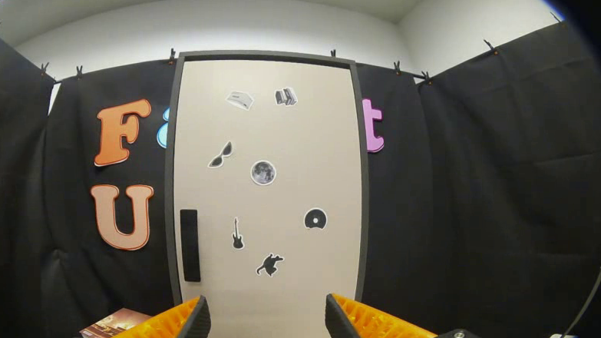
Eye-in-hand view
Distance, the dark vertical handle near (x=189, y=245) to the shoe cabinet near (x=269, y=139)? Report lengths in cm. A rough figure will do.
23
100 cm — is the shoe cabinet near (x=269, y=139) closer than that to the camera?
yes
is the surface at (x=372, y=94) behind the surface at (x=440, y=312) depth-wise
yes
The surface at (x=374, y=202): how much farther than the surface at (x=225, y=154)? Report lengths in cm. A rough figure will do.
68
